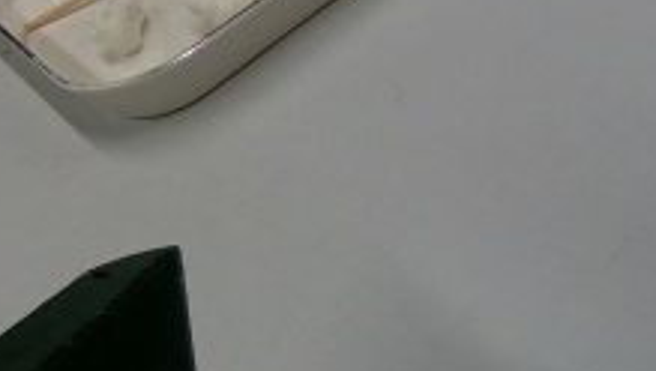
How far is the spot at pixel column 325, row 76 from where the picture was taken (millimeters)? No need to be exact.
197

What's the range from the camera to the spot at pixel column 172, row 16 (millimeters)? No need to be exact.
243

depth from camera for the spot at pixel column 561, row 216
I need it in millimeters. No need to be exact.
136

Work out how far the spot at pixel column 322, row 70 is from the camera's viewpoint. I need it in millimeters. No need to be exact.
199

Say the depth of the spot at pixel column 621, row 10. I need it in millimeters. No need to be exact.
174

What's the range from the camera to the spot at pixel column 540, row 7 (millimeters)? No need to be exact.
185

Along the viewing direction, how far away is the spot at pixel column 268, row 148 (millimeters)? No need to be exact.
183

